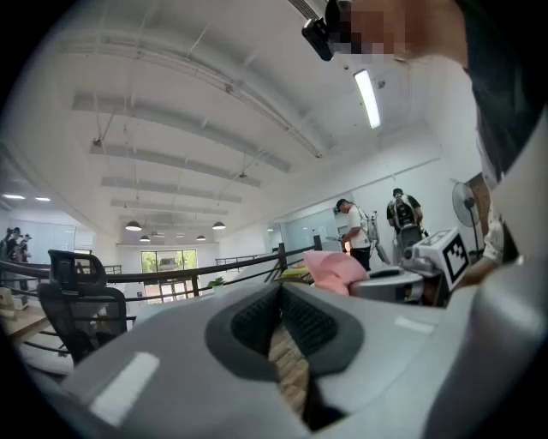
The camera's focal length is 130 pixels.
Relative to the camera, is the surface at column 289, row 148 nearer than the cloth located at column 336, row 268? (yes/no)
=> No
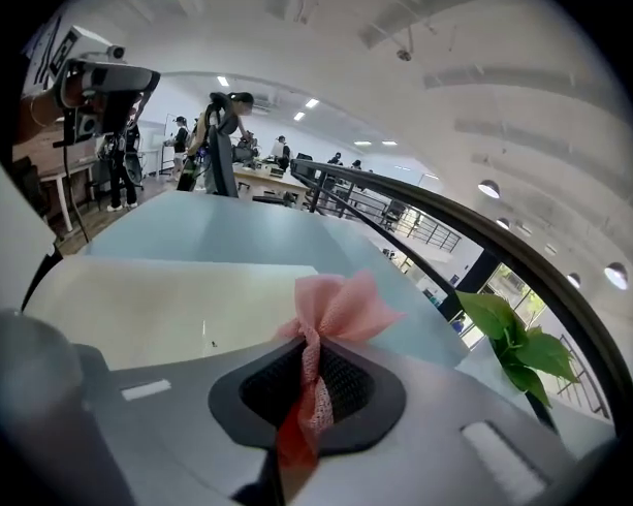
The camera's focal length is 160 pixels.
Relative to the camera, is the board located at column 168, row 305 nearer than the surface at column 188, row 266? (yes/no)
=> Yes
